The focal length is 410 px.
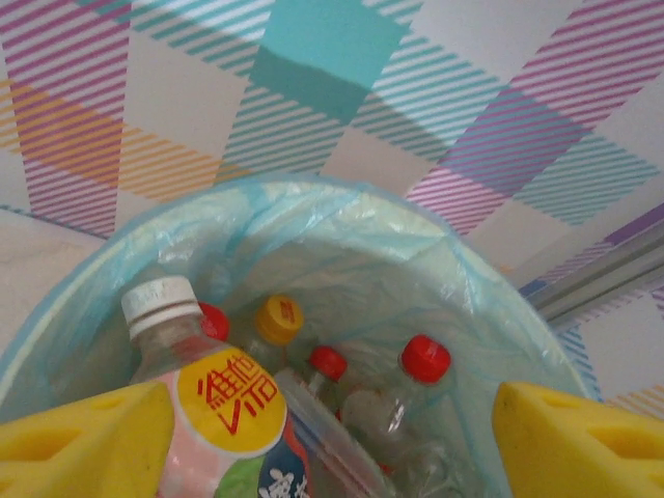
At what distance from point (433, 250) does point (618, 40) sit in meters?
0.196

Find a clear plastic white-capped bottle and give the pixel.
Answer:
(213,404)

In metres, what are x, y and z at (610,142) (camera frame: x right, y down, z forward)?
(0.235, -0.090, 0.335)

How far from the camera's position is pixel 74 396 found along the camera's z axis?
152 mm

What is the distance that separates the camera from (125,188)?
0.413m

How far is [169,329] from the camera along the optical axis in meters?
0.154

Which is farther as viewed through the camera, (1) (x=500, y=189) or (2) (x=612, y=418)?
(1) (x=500, y=189)

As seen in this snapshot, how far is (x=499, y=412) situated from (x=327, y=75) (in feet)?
0.904

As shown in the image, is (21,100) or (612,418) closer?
(612,418)

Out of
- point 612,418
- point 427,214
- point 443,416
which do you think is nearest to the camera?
point 612,418

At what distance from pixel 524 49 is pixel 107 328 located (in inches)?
12.02

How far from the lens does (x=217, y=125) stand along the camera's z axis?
0.347 metres

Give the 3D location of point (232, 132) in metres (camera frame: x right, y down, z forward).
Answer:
(-0.081, -0.102, 0.352)

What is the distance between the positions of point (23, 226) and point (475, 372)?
0.467m

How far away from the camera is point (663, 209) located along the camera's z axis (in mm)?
390

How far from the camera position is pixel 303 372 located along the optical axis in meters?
0.340

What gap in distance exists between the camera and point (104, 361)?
0.163 meters

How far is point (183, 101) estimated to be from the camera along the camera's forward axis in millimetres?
331
